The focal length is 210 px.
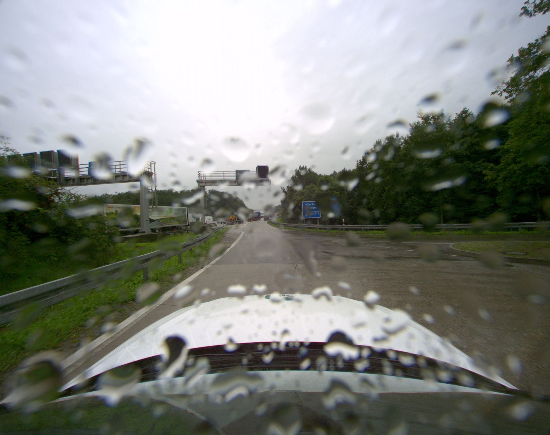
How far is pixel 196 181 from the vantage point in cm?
2456

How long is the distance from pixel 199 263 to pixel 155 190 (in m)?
15.2

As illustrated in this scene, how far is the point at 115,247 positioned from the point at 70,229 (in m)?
1.33

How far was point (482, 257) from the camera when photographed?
705cm

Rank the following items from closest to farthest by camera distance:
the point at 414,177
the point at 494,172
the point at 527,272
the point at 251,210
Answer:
1. the point at 527,272
2. the point at 494,172
3. the point at 414,177
4. the point at 251,210

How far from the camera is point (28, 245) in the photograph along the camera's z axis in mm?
5860

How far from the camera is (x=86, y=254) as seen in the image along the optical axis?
645 centimetres

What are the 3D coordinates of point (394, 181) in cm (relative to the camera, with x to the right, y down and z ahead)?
(1574, -459, 2787)

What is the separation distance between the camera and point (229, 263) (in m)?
6.79

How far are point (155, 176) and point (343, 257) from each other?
61.5ft

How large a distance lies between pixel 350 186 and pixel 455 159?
2294 cm

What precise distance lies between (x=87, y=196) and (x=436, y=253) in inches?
540

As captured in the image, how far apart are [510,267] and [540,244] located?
3.98 meters

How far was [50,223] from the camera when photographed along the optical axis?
6.44 meters

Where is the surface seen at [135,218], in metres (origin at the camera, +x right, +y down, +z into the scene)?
(-16.57, 0.28, 23.85)

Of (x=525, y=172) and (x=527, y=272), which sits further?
(x=525, y=172)

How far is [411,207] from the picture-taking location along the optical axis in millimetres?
28072

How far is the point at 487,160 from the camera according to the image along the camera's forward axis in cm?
2596

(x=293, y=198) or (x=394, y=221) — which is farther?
(x=293, y=198)

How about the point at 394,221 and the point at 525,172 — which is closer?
the point at 525,172

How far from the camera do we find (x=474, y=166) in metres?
23.3

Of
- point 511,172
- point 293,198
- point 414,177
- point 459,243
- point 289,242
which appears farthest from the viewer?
point 293,198

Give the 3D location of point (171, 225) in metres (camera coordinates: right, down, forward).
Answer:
(-15.46, 1.31, 29.64)
